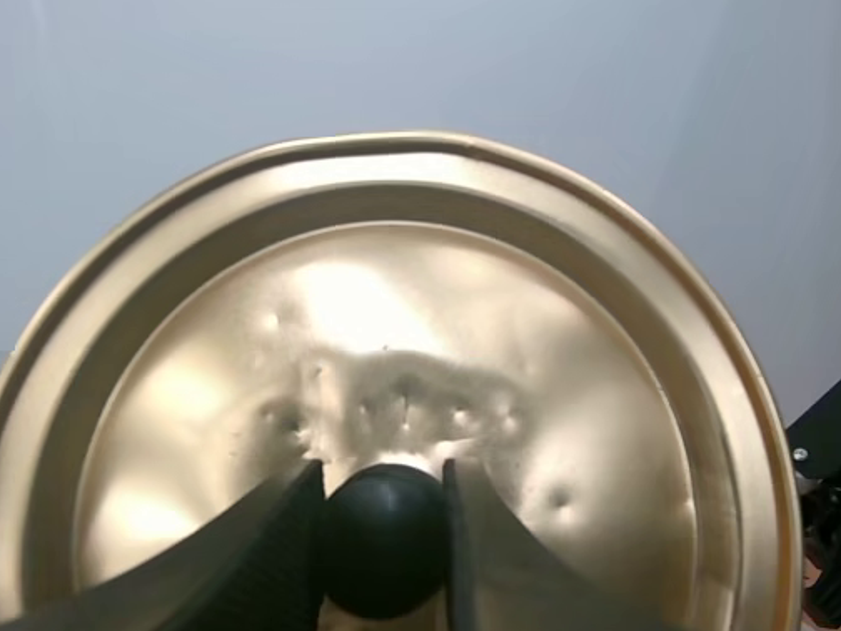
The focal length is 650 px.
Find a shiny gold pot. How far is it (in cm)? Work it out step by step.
Location: (354, 302)
Opposite edges: (9, 364), (783, 443)
Apparent span = sqrt((783 - 9)^2 + (443 - 364)^2) = 778 px
Real span ≈ 16.4 cm
Distance from the camera = focal length * real span / apparent span = 650 * 16.4 / 778 = 13.7 cm
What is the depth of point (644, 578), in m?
0.140
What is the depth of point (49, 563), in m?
0.136
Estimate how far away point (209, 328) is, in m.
0.148
